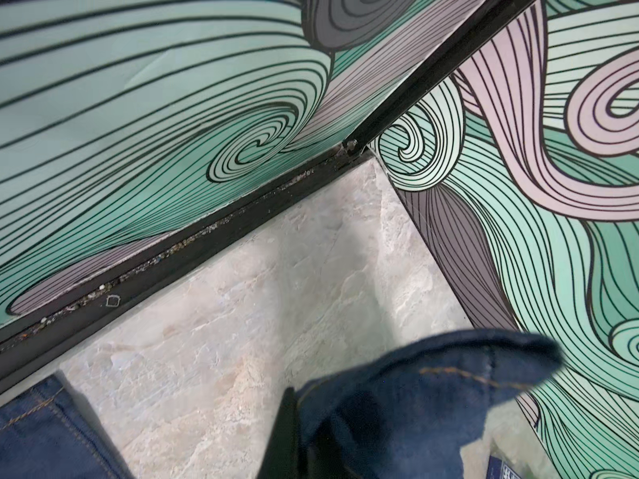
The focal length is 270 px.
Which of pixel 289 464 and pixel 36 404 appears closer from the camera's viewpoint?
pixel 289 464

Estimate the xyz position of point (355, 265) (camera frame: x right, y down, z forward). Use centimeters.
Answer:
(4.8, 3.5, 38.3)

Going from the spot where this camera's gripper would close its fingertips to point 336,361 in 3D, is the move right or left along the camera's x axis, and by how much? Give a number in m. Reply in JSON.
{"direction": "right", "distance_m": 0.028}

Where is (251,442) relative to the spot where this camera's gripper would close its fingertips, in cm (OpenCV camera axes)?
(-6.0, 13.8, 16.7)

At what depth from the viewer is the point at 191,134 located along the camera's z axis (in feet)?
0.529

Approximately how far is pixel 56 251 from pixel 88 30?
0.164 meters

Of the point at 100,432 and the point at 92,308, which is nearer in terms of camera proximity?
the point at 100,432

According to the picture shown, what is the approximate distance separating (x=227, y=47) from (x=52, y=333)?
292mm

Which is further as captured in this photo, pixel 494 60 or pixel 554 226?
pixel 554 226

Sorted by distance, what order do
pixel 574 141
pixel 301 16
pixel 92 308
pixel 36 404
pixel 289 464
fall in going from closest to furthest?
pixel 289 464
pixel 301 16
pixel 36 404
pixel 92 308
pixel 574 141

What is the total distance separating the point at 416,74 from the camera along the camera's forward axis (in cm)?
36.8

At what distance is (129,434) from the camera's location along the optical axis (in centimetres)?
21.0

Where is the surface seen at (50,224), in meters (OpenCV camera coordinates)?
(-0.157, -0.008, 0.144)

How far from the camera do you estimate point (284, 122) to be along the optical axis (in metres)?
0.239

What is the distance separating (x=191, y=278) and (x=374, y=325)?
0.246 m

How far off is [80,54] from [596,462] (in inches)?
31.79

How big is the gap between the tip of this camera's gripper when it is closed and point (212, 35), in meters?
0.138

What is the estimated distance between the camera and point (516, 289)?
0.448 metres

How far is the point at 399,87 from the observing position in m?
0.387

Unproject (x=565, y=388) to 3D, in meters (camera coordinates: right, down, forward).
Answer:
(0.402, 0.229, 0.471)

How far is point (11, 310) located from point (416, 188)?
1.711 feet

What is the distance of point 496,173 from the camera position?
0.392m

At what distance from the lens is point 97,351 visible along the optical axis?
0.212 meters

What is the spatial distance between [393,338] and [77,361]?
0.358 meters

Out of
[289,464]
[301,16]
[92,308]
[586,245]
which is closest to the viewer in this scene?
[289,464]

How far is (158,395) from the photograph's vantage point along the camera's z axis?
22.8 cm

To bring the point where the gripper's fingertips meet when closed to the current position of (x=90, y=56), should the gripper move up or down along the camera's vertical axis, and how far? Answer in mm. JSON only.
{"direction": "up", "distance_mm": 110}
